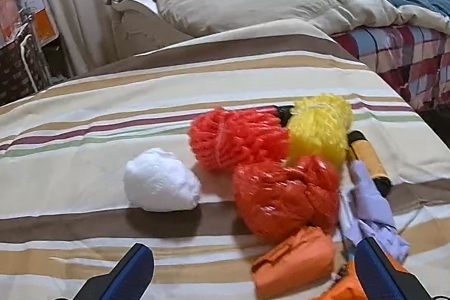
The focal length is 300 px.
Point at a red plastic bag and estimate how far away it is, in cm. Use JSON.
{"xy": [277, 198], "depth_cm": 17.4}
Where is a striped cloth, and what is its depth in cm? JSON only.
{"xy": [15, 212], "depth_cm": 21.3}
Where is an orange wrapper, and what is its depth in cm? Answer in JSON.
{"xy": [301, 260], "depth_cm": 16.7}
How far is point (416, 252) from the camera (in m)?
0.18
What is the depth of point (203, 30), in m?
0.55
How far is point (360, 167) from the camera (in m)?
0.19
